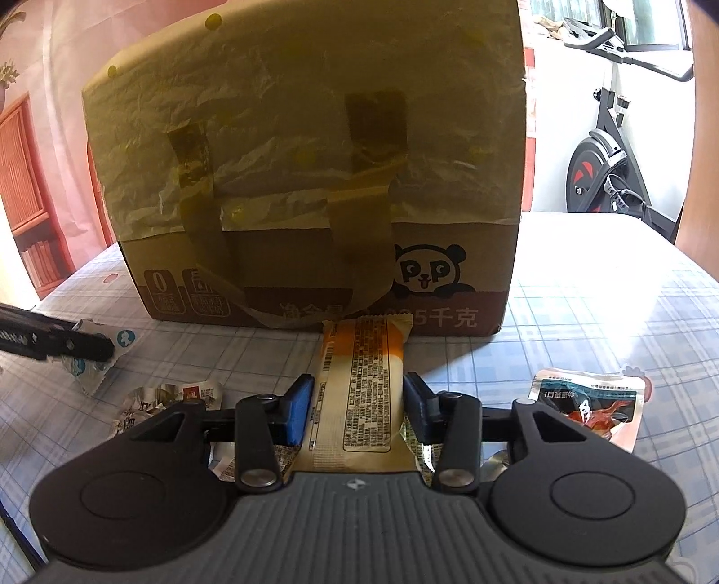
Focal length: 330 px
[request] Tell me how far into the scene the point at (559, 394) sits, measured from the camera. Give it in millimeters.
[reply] Approximately 156 mm
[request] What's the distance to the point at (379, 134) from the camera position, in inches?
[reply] Approximately 5.9 in
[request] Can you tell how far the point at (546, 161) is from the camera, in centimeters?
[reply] Approximately 130.3 cm
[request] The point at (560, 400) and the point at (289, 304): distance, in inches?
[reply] Approximately 7.0 in
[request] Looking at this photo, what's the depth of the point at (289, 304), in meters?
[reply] Approximately 0.220 m
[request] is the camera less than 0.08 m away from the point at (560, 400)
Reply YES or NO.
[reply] NO
